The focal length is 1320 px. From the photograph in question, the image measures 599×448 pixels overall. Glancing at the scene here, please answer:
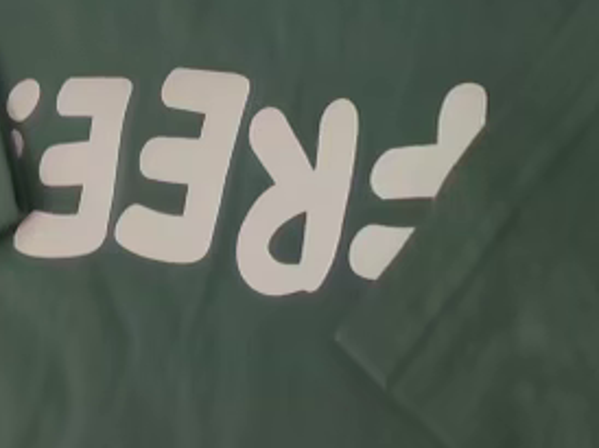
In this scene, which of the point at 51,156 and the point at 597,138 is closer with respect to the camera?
the point at 597,138

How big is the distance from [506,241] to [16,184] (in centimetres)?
17.2

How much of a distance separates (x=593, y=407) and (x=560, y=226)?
41 millimetres

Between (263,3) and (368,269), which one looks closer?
(368,269)

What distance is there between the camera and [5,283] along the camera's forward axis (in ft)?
1.298

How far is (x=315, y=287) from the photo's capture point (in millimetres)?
327

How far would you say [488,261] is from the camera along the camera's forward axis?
298 mm

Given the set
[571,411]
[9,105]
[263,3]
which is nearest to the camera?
[571,411]

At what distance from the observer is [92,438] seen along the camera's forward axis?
14.07 inches

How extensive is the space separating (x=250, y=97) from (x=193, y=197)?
0.102 feet

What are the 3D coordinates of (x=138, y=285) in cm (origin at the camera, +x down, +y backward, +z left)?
(1.6, -36.3, 4.3)

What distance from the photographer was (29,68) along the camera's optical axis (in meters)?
0.417

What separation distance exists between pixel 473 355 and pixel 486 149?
0.049m

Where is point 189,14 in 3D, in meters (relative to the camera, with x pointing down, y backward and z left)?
(-0.060, -0.380, 0.031)

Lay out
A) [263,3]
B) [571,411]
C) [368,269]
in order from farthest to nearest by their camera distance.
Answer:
[263,3] > [368,269] > [571,411]

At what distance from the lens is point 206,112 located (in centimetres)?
36.6

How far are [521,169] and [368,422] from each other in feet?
0.224

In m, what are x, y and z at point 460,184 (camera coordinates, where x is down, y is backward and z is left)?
(-0.009, -0.309, -0.038)

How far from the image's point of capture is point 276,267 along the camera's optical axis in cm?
33.5

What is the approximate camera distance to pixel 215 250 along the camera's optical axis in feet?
1.149

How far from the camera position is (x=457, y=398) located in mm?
293

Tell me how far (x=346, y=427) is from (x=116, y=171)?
114 mm
